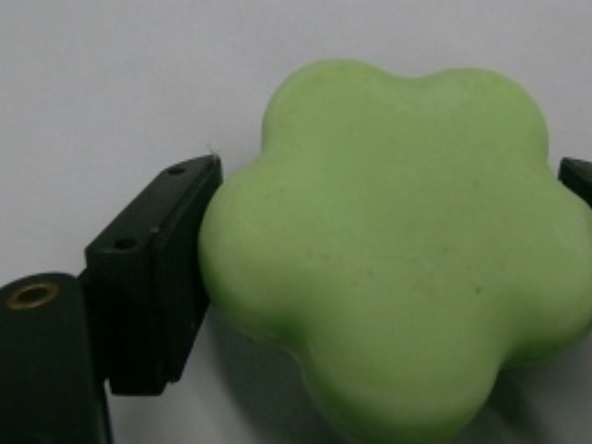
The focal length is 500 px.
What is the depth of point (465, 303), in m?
0.062
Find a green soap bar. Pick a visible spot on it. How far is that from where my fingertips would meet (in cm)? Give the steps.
Where the fingertips would meet: at (384, 199), depth ≈ 11.2 cm
Green soap bar: at (404, 253), depth ≈ 6.5 cm
Ahead = object depth - fingertip depth = 6.5 - 11.2 = -4.7 cm
Right of the fingertips ≈ -0.1 cm
Down from the fingertips ≈ 0.4 cm
Straight-line distance = √(ahead² + right² + down²) = √((-4.7)² + (-0.1)² + 0.4²) = 4.7 cm
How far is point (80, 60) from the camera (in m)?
0.133
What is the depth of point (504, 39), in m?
0.136
